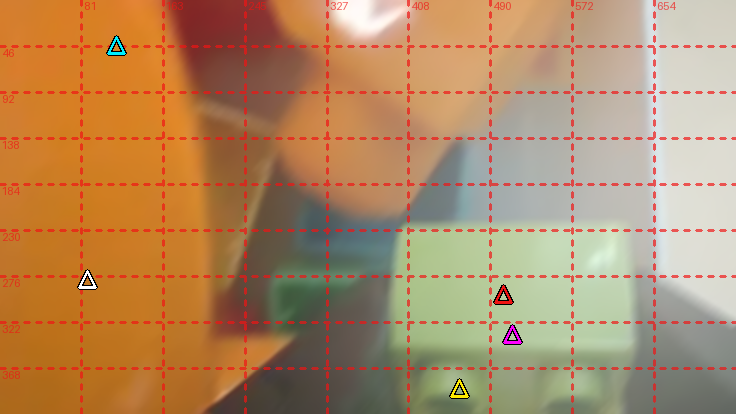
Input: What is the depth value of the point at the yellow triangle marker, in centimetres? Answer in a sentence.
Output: Looking through the camera, the point at the yellow triangle marker is about 8.6 cm away.
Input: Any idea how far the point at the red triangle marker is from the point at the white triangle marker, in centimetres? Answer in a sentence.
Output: As the crow flies, the point at the red triangle marker to the point at the white triangle marker is 5.4 cm.
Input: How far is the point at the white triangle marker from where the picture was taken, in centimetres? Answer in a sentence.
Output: From where the picture was taken, the point at the white triangle marker is about 9.8 cm away.
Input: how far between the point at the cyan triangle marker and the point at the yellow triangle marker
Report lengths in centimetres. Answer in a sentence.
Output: The point at the yellow triangle marker lies at a distance from the point at the cyan triangle marker of about 6.2 cm.
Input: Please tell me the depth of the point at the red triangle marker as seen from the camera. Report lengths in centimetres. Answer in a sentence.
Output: The image puts the point at the red triangle marker at a depth of 8.9 cm.
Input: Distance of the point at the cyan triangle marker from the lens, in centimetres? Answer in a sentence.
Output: The image puts the point at the cyan triangle marker at a depth of 9.7 cm.
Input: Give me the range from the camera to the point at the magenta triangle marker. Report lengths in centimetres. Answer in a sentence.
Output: The point at the magenta triangle marker has a depth from the camera of 8.7 cm.
